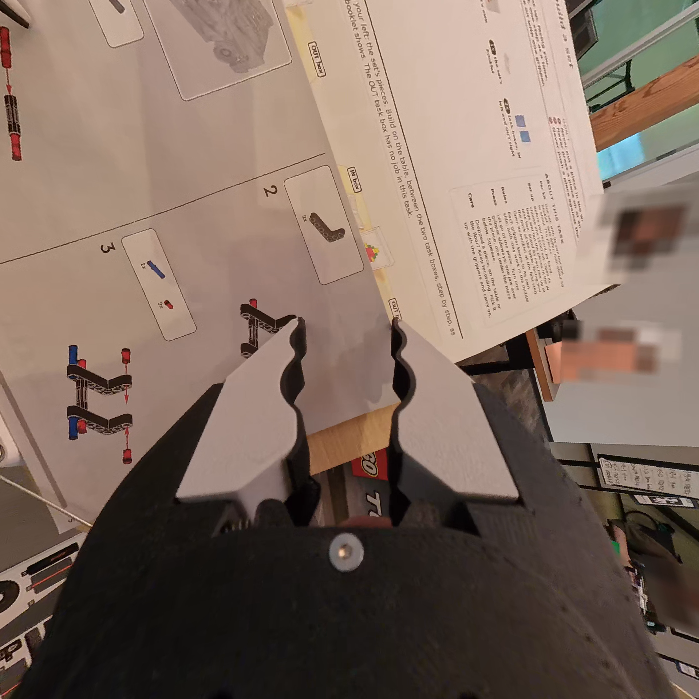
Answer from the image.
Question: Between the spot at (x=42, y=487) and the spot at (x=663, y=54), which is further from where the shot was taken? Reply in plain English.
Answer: Of the spot at (x=663, y=54) and the spot at (x=42, y=487), the more distant from the viewpoint is the spot at (x=663, y=54).

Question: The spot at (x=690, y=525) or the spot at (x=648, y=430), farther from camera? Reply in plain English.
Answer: Comparing how far the spot at (x=690, y=525) and the spot at (x=648, y=430) are from the camera, the farther is the spot at (x=690, y=525).

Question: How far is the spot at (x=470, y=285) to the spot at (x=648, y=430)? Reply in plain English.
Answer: The vector from the spot at (x=470, y=285) to the spot at (x=648, y=430) has a length of 4.70m.

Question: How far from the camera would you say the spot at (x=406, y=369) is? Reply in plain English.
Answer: The depth of the spot at (x=406, y=369) is 0.10m.

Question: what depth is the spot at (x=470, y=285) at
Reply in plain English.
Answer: The range from the camera to the spot at (x=470, y=285) is 0.17m.

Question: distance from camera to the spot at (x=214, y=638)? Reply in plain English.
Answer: In camera coordinates, the spot at (x=214, y=638) has a depth of 0.04m.

